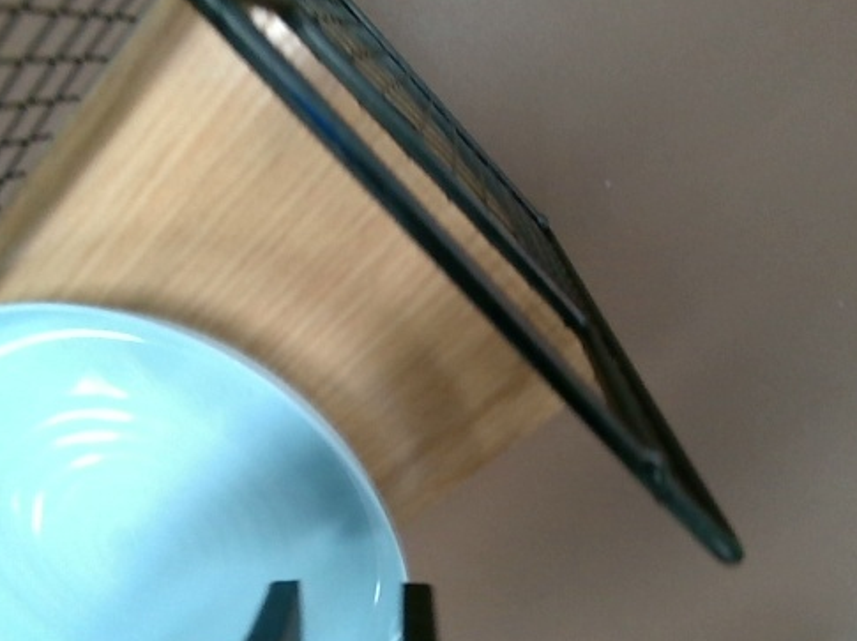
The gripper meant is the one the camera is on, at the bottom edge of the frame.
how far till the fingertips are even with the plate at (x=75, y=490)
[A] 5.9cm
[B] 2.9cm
A
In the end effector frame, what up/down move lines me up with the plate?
1.7cm up.
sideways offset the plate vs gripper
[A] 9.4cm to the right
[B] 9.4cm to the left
B
